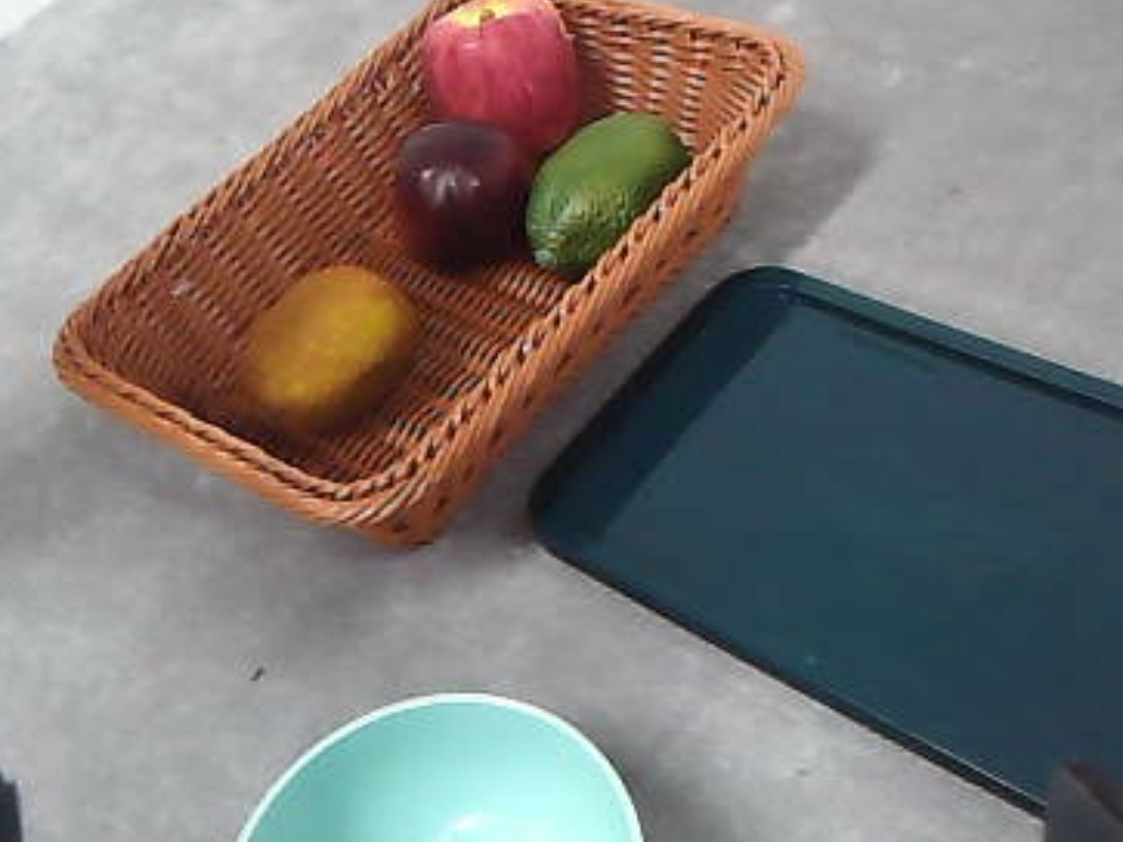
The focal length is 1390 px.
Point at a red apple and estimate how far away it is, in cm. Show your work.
Position in the image: (496, 51)
Endpoints: (425, 71), (576, 71)
Size in pixels = 576 - 425 = 151 px
Actual size ~ 6.6 cm
Depth = focal length * actual size / size in pixels = 1390 * 6.6 / 151 = 60.8 cm
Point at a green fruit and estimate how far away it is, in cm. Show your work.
Position in the image: (601, 181)
Endpoints: (533, 249), (660, 122)
Size in pixels = sqrt((660 - 533)**2 + (249 - 122)**2) = 180 px
Actual size ~ 7.3 cm
Depth = focal length * actual size / size in pixels = 1390 * 7.3 / 180 = 56.4 cm
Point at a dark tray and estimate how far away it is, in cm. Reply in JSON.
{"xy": [1034, 568], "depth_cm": 46.5}
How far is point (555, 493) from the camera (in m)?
0.527
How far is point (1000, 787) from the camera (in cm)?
41.8
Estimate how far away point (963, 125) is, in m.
0.620
